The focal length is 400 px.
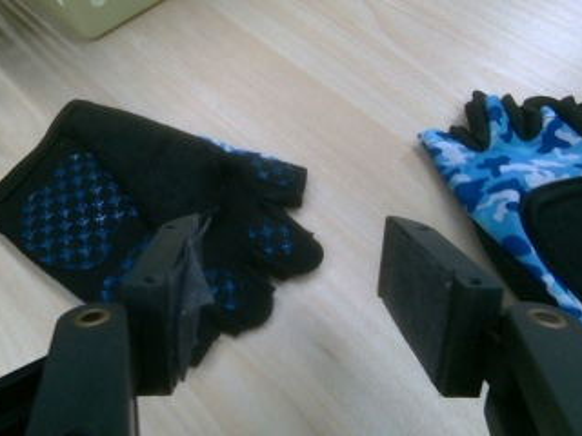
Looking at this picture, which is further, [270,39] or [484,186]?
[270,39]

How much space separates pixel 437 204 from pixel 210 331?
10.8 cm

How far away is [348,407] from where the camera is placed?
135mm

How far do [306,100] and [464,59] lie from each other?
89 mm

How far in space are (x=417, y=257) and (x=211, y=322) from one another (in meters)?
0.083

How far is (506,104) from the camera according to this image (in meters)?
0.188

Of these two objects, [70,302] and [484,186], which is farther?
[484,186]

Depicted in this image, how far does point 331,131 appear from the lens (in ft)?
0.622

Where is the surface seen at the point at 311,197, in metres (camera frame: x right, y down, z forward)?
(0.009, -0.009, 0.173)

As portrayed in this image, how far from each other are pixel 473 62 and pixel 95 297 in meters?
0.214

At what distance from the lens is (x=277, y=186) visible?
0.162 metres

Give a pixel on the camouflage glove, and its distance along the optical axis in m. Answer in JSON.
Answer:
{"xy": [550, 186], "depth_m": 0.165}

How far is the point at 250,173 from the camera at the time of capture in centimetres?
16.1

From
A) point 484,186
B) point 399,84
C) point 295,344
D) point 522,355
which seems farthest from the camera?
point 399,84

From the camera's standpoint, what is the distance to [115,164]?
0.158 meters

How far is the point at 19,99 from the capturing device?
0.189 meters

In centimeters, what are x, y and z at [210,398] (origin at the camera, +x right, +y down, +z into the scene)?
(-2.8, 6.2, 13.3)

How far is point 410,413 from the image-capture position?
0.446ft
